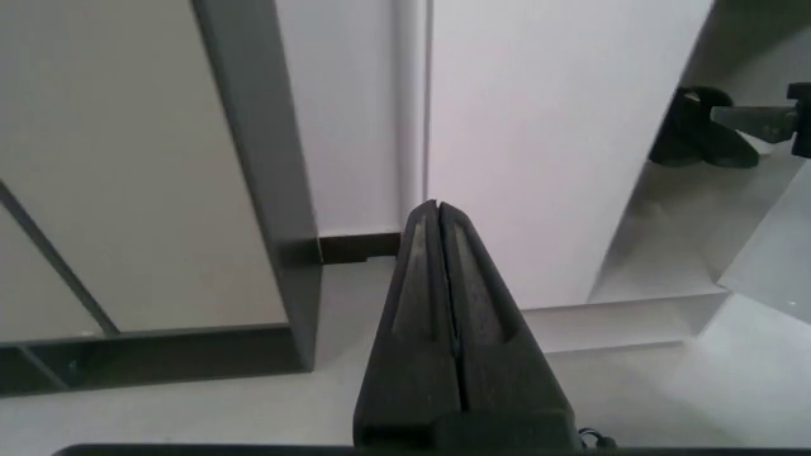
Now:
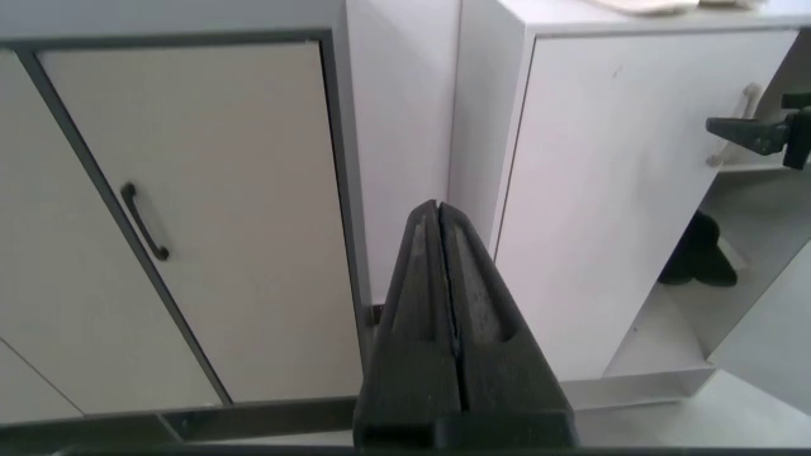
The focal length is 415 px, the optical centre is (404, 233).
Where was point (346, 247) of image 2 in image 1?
[209, 73]
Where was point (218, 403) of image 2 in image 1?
[99, 332]
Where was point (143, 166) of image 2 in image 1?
out of view
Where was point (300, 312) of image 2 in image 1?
[171, 187]
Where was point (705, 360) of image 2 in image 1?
[714, 282]
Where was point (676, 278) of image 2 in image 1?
[674, 159]
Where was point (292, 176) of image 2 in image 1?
out of view
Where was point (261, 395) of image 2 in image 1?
[153, 322]
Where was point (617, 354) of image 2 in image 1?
[606, 278]
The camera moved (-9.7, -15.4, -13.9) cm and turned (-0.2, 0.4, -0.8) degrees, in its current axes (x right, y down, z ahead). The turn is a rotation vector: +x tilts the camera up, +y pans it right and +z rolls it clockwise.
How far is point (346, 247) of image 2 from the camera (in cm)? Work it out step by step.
Match in image 1: (209, 73)
Lens distortion: small
Without the rotation = (209, 73) rotated by (0.2, -0.4, 0.8) degrees = (207, 68)
Parallax in y = 68 - 247 = -179 px
Pixels from centre = 68 - 233 = -165 px
Depth = (focal length * move down - pixels from centre * move ahead) / parallax = (415 * (-15.4) - (-165) * (-13.9)) / (-179) = (-6391 - 2293.5) / (-179) = -8684.5 / (-179) = 48.5 cm
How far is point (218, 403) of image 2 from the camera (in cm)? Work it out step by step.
Match in image 1: (99, 332)
Lens distortion: small
Without the rotation = (99, 332) rotated by (0.2, -0.4, 0.8) degrees = (93, 327)
Parallax in x = 93 - 218 = -125 px
Pixels from centre = 93 - 404 = -311 px
Depth = (focal length * move right - pixels from centre * move ahead) / parallax = (415 * (-9.7) - (-311) * (-13.9)) / (-125) = (-4025.5 - 4322.9) / (-125) = -8348.4 / (-125) = 66.8 cm
